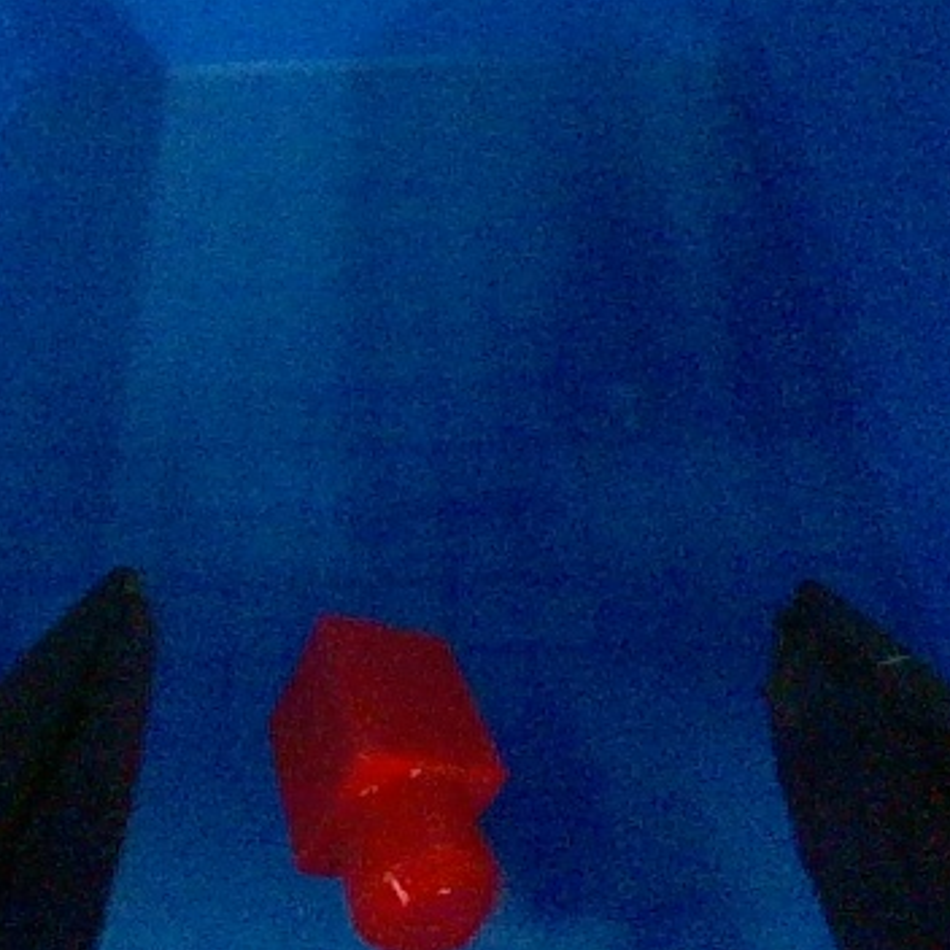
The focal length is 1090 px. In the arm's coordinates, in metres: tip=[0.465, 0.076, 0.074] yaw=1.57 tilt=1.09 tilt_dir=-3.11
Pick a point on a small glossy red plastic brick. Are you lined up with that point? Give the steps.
Small glossy red plastic brick: pixel (387, 778)
Going straight down, the gripper lands at: (436, 809)
Error right in the picture: about -0.010 m
Error up in the picture: about 0.005 m
Picture right, in the arm's axes = (cos(yaw), sin(yaw)) = (cos(1.57), sin(1.57)) = (0.001, 1.000)
Picture up, in the arm's axes = (-sin(yaw), cos(yaw)) = (-1.000, 0.001)
Move = error right * picture right + error up * picture up = -0.010 * (0.001, 1.000) + 0.005 * (-1.000, 0.001) = (-0.005, -0.010) m
Target = tip + move = (0.465, 0.076) + (-0.005, -0.010) = (0.460, 0.066) m
Distance to move = sqrt((-0.005)^2 + (-0.010)^2) = 0.011 m
Lined up (within 0.02 m)? 0.011 < 0.02, so yes
